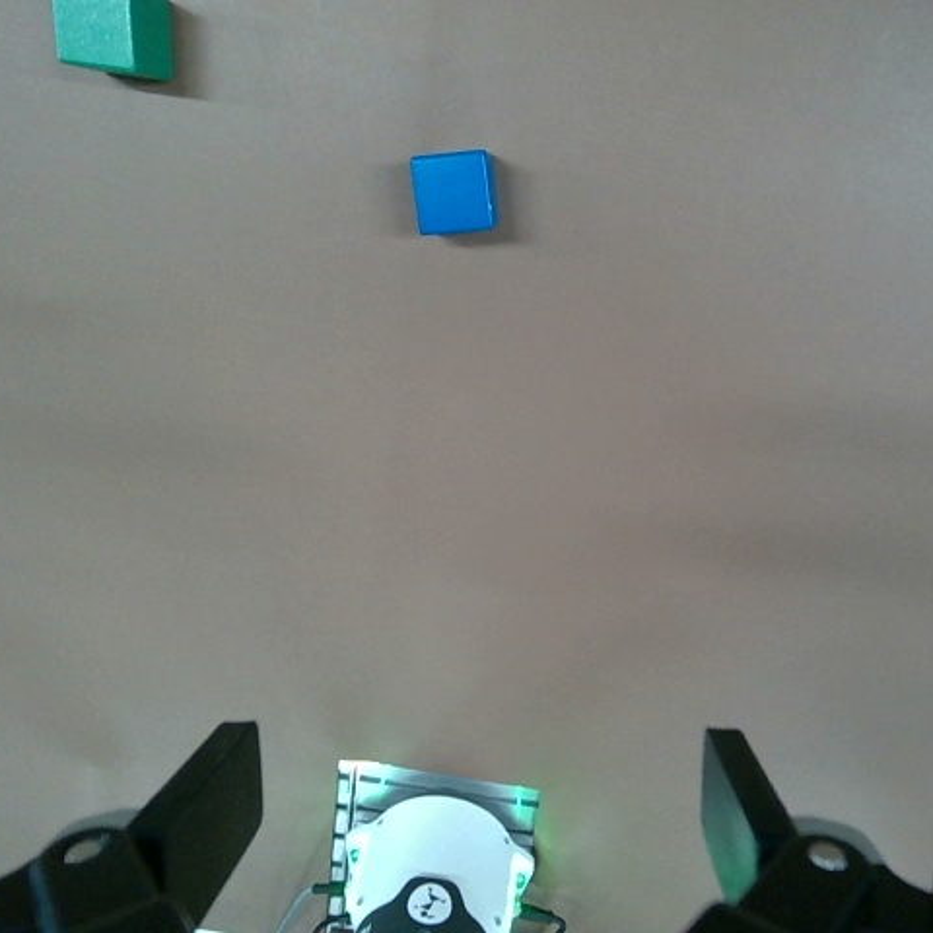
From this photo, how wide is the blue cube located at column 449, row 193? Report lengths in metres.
Looks like 0.054 m.
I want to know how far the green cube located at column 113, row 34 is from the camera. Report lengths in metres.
0.460 m from the camera.
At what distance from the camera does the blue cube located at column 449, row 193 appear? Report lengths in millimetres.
About 494 mm from the camera.
